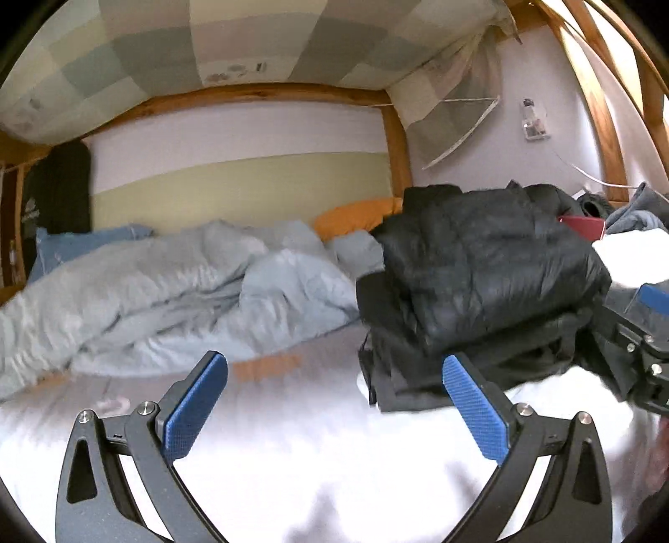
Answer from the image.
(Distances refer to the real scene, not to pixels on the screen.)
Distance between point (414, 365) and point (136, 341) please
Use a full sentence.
Between point (414, 365) and point (136, 341), the distance is 22.7 inches.
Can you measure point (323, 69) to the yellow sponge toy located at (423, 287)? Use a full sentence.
The camera can't see the yellow sponge toy from here.
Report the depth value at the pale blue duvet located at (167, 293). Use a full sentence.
The distance between the lens and the pale blue duvet located at (167, 293) is 21.5 inches.
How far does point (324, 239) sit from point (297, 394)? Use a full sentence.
Taking depth into account, point (297, 394) and point (324, 239) are 26.3 inches apart.
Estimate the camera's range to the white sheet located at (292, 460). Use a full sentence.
As far as I can tell, the white sheet located at (292, 460) is 8.4 inches from the camera.
